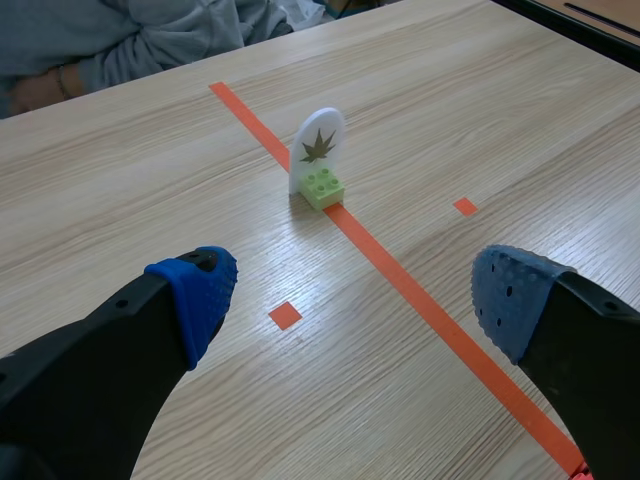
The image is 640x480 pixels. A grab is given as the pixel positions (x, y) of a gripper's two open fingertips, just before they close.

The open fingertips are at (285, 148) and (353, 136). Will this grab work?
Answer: Yes

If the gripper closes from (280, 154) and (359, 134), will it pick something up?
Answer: Yes

